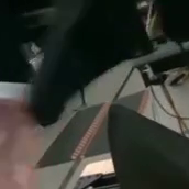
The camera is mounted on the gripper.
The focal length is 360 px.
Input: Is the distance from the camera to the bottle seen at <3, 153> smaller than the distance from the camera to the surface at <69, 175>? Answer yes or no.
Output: Yes.
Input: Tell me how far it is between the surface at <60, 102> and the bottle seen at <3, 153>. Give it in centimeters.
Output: 3.3 cm.
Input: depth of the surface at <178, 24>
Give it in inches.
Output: 7.7 in.
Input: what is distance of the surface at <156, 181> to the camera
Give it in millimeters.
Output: 85 mm.
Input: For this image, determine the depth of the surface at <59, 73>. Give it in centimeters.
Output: 14.7 cm.
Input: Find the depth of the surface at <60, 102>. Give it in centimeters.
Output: 14.8 cm.
